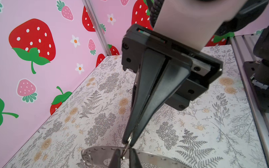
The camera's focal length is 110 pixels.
Measured point to point, the spot at (104, 23) and the keys at pixel (126, 146) are 81.3 cm apart.
Seen from the camera, the keys at pixel (126, 146) lies at a depth of 8.8 cm.
The nearer to the camera, of the spot at (92, 137) and the spot at (83, 42), is the spot at (92, 137).
The spot at (192, 118) sits 33.2 cm from the camera.
From the lens, the spot at (104, 23) is about 75.4 cm away.
The range from the camera to the spot at (224, 105) is 33.8 cm.
Looking through the camera, the spot at (147, 68) is about 10.4 cm away.
